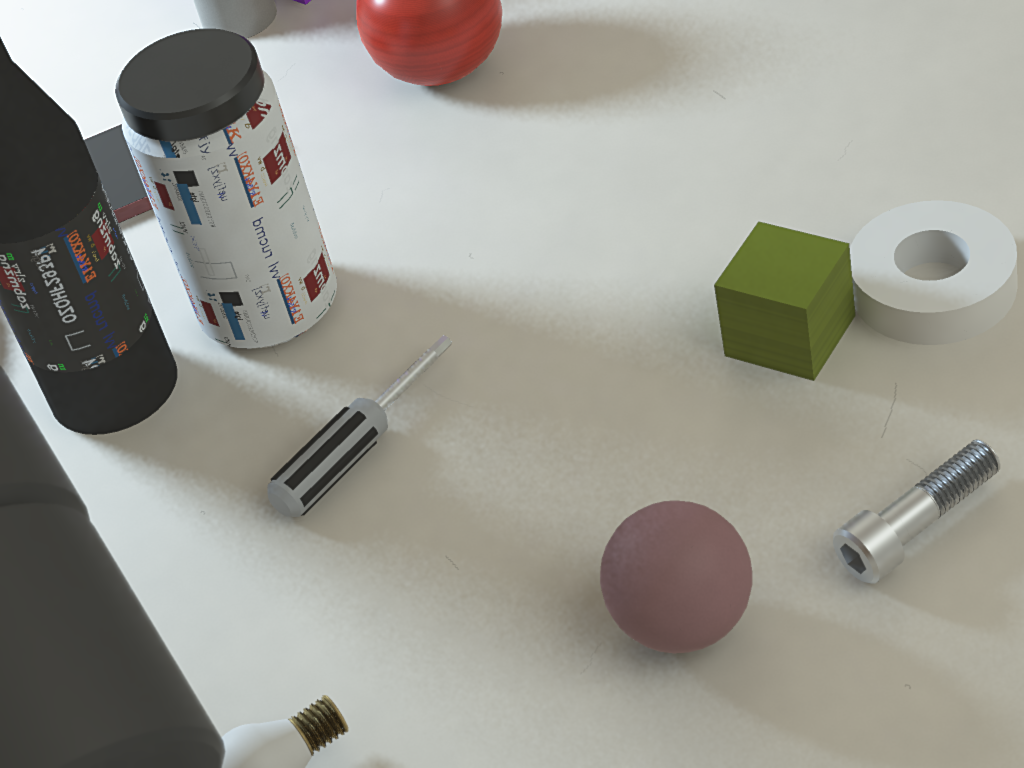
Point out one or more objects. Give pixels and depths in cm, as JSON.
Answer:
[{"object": "ball", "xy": [676, 576], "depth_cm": 74.4}, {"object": "jar", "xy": [226, 187], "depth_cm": 87.3}]

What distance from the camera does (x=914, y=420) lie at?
2.767ft

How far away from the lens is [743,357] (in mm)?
883

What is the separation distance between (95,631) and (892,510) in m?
0.44

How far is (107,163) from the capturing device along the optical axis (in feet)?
3.45

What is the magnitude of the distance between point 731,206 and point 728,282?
0.347ft

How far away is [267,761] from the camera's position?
0.75 metres

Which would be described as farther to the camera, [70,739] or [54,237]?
[54,237]

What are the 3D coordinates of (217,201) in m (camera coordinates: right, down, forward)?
(-0.125, -0.077, 0.877)

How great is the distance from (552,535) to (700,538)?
3.94 inches

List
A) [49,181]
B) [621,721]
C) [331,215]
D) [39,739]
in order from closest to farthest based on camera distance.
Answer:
[39,739], [621,721], [49,181], [331,215]

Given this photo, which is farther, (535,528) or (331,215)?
(331,215)

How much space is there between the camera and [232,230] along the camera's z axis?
2.915 ft

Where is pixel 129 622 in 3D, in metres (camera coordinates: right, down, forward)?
(-0.076, 0.048, 0.414)

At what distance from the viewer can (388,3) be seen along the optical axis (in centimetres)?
101.8

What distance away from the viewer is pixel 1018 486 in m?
0.81

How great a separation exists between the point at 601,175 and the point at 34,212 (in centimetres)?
28.2

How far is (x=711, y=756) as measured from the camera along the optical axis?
29.43 inches
